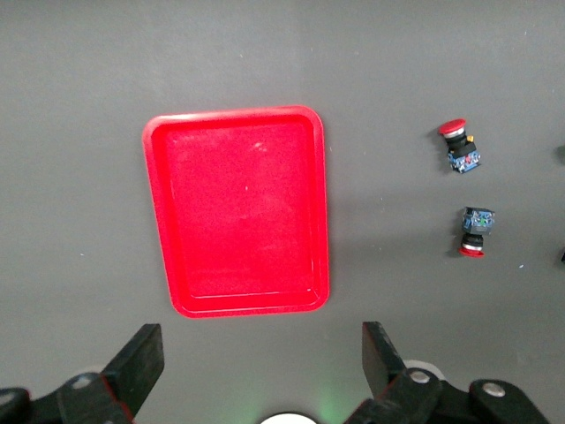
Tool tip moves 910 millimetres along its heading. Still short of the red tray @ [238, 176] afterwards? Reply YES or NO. NO
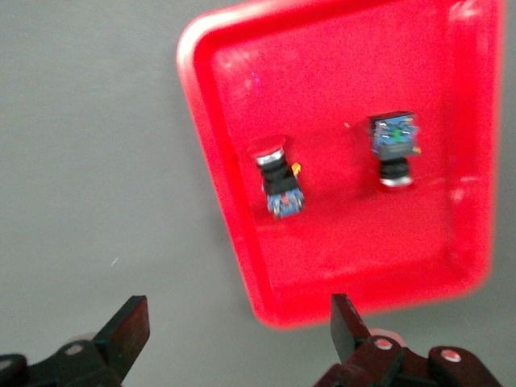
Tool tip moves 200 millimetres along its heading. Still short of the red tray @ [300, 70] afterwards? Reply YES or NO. NO
